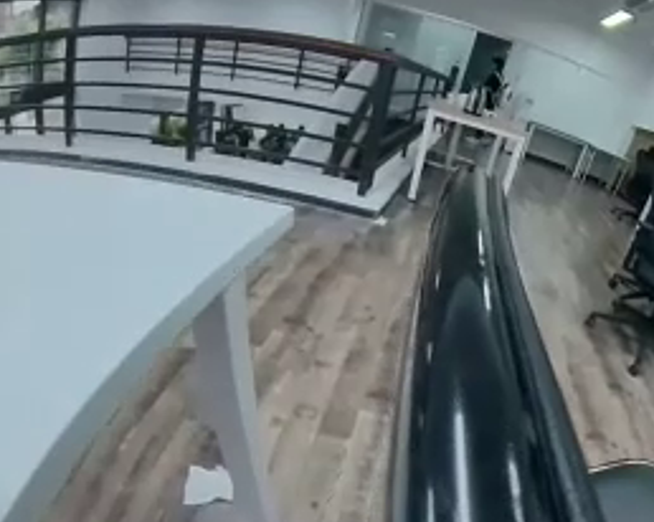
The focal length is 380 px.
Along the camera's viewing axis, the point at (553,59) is 5.70 meters out.
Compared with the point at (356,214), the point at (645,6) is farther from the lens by 0.88 meters.
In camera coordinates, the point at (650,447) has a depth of 0.95 meters.
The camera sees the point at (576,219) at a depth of 3.72 meters.
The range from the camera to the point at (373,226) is 2.56 meters.
